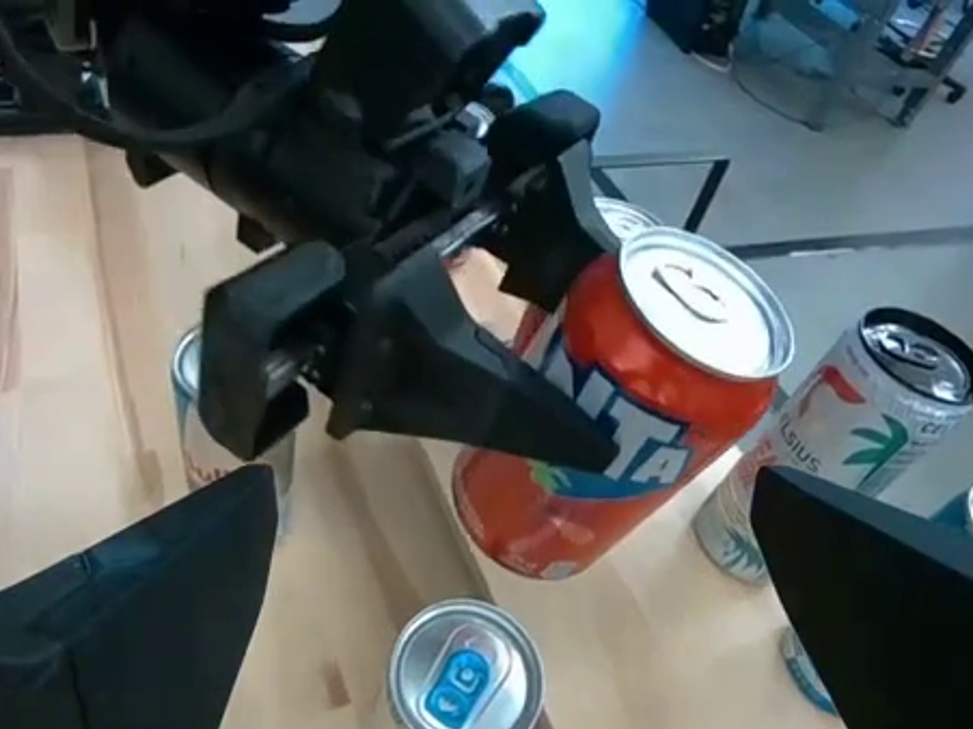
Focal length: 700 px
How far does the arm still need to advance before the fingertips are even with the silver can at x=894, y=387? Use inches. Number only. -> 6.2
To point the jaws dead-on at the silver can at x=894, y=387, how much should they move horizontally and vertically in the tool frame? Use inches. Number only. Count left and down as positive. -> (-6.2, 1.6)
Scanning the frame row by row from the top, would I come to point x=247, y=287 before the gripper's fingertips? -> yes
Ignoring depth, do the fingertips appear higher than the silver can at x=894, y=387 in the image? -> no
